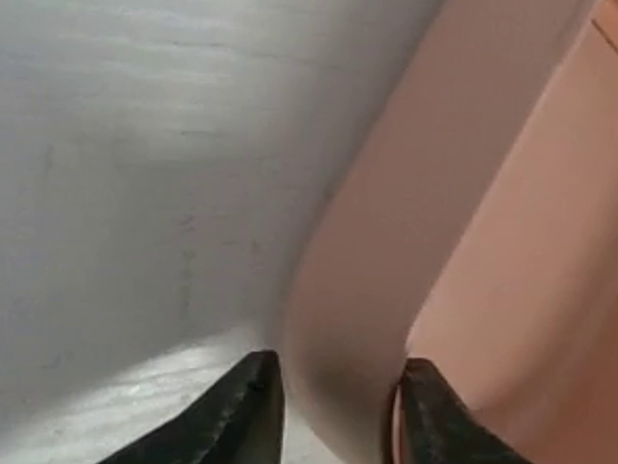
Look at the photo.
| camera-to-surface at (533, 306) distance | 7.8 in |
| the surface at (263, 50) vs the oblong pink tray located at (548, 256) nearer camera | the surface at (263, 50) |
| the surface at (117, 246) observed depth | 5.8 in |
